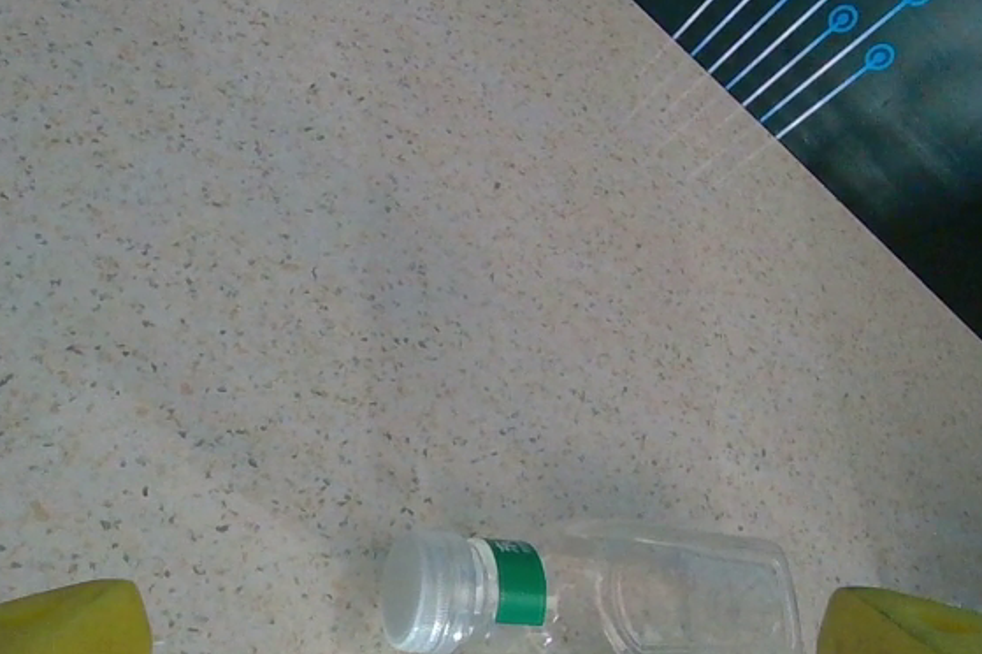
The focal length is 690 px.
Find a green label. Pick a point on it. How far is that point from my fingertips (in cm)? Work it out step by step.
Where the fingertips would meet: pixel (481, 619), depth ~ 9.3 cm
Green label: pixel (520, 572), depth ~ 23.4 cm
Ahead = object depth - fingertip depth = 23.4 - 9.3 = 14.1 cm
Right of the fingertips ~ 1.5 cm
Down from the fingertips ~ 3.6 cm
Total distance = sqrt(ahead**2 + right**2 + down**2) = sqrt(14.1**2 + 1.5**2 + 3.6**2) = 14.6 cm
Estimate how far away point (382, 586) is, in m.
0.256
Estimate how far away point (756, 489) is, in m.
0.373
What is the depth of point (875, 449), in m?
0.439
